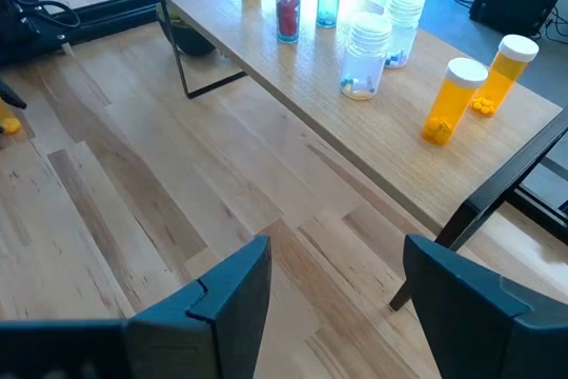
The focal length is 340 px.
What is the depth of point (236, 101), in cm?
50.0
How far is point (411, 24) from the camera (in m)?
0.302
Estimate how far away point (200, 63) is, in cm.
54.7
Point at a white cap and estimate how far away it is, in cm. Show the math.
Pixel: (518, 47)
Edges: (502, 39), (535, 56)
Span in the image = sqrt((535 - 502)^2 + (56 - 39)^2) = 37 px
Real span ≈ 2.6 cm
Distance from the camera = focal length * real span / span in the image = 340 * 2.6 / 37 = 23.9 cm
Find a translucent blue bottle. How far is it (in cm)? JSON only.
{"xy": [323, 19], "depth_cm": 35.5}
